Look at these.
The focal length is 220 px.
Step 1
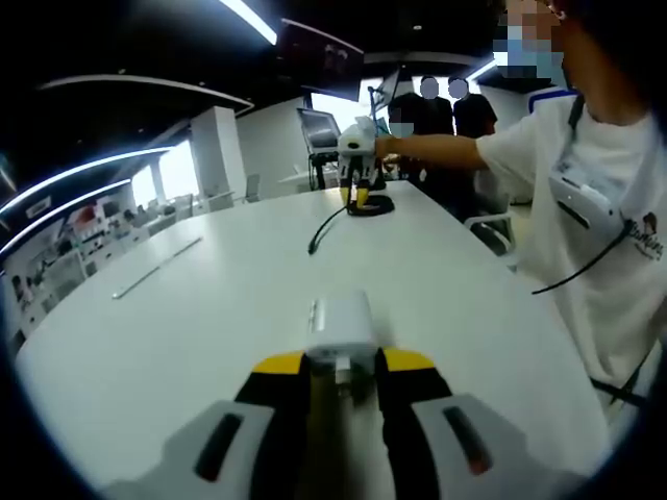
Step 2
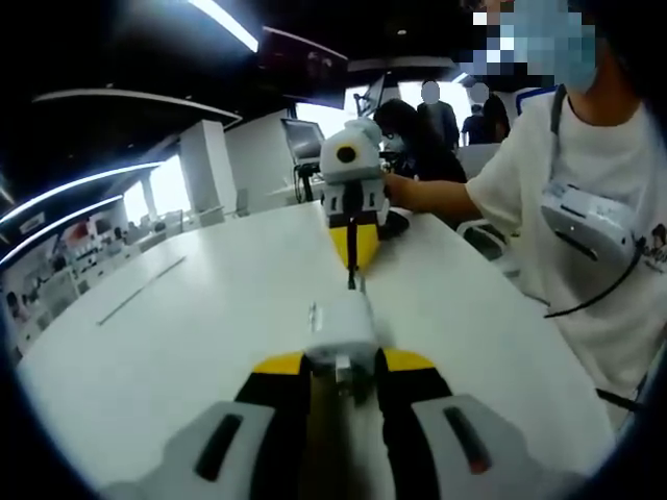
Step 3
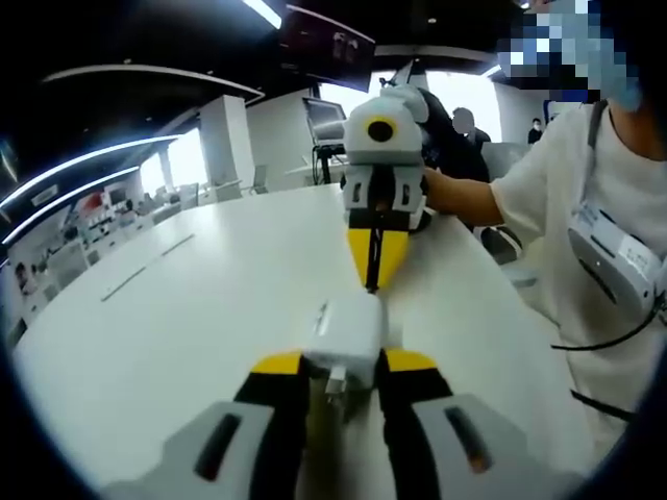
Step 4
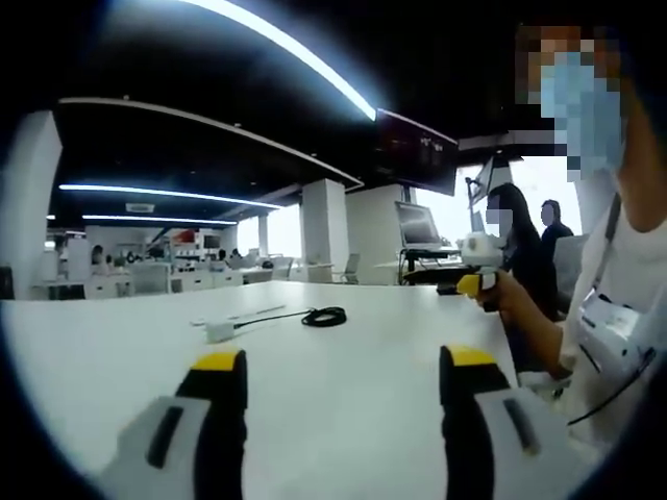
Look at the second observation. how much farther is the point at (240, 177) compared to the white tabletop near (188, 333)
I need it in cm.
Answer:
It's 457.3 centimeters farther away.
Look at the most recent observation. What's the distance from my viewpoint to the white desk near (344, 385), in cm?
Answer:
It's about 21.3 centimeters away.
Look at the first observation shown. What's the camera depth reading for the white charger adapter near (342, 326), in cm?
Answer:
Somewhere near 10.5 centimeters.
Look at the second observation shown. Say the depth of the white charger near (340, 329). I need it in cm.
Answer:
About 10.1 centimeters from the camera.
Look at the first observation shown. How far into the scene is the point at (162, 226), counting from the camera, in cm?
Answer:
It's about 201.5 centimeters away.
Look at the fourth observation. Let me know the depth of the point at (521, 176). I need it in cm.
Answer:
Close to 327.0 centimeters.
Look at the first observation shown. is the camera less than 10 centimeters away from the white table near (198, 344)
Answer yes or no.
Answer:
no
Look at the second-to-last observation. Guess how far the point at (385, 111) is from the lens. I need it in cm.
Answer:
Maybe 17.0 centimeters.
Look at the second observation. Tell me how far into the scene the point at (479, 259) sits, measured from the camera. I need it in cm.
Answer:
Looks like 19.8 centimeters.
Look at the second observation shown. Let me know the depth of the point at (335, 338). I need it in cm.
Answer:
9.6 centimeters, roughly.
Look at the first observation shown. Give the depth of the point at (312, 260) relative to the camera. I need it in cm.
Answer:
Roughly 26.8 centimeters from the viewpoint.
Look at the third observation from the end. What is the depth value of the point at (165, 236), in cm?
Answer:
198.6 centimeters or so.
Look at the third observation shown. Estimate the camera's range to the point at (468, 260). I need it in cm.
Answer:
20.7 centimeters.
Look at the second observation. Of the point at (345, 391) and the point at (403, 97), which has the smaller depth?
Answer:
The point at (345, 391) is the nearer one.
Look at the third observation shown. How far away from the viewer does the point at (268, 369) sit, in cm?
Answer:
It's 8.3 centimeters away.
